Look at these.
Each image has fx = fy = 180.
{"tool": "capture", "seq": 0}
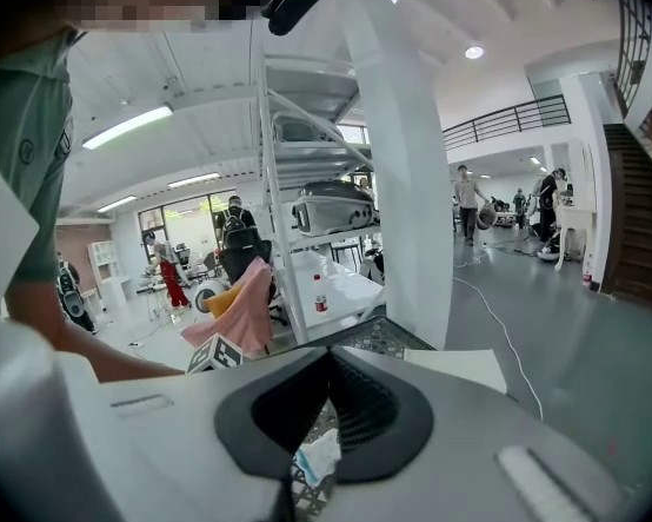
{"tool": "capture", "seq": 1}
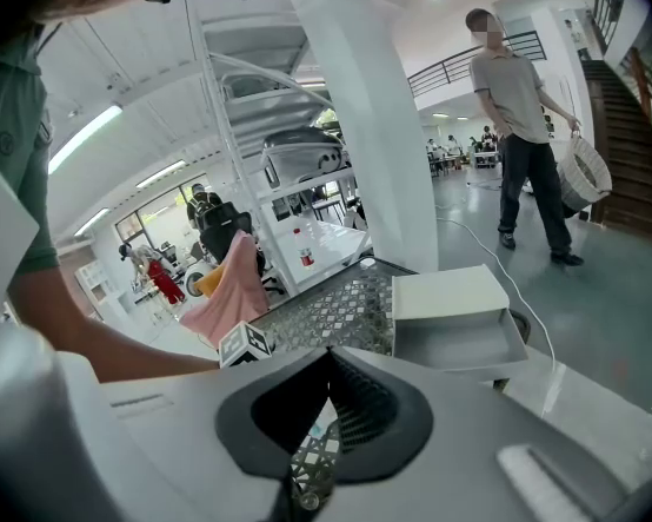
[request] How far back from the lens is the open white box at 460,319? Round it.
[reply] 31 cm
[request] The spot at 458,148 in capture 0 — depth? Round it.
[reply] 429 cm
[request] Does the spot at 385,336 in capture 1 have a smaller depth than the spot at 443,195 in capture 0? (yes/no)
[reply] yes
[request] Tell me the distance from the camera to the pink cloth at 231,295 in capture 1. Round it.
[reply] 113 cm
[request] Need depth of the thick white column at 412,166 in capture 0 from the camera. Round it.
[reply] 56 cm
